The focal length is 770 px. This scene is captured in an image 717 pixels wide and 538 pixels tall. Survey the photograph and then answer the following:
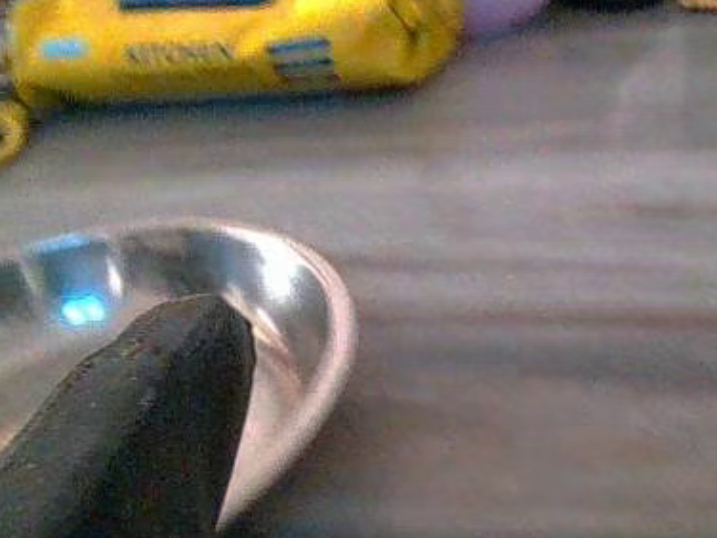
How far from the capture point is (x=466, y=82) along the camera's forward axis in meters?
0.435

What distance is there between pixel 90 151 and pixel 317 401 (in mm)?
302

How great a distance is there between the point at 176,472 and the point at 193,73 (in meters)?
0.377

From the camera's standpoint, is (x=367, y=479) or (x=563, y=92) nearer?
(x=367, y=479)

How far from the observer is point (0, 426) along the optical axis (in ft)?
0.718

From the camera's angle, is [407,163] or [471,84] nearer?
[407,163]

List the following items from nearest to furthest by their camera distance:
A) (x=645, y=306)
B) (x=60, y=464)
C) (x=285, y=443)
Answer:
(x=60, y=464), (x=285, y=443), (x=645, y=306)

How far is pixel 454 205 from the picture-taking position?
0.304 meters

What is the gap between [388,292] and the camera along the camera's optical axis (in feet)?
0.836

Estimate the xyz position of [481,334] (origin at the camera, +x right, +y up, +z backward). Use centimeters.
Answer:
(3.7, -1.9, -22.6)

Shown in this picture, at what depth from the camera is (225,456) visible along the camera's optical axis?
0.299 feet

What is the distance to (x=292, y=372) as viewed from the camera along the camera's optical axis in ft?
0.674

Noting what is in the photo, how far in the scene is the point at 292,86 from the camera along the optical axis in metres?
0.426

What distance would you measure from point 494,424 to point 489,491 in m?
0.022

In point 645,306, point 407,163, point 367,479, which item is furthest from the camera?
point 407,163

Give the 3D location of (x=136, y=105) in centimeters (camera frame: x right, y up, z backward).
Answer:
(-12.9, 9.6, -47.9)

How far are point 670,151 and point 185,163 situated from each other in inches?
8.88

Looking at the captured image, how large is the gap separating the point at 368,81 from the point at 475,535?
292mm

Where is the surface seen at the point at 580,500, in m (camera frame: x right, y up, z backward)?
(0.049, -0.051, -0.166)

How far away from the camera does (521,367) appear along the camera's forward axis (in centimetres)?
20.9

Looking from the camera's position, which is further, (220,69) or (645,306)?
(220,69)

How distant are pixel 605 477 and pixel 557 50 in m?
0.352

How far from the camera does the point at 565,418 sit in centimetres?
18.8
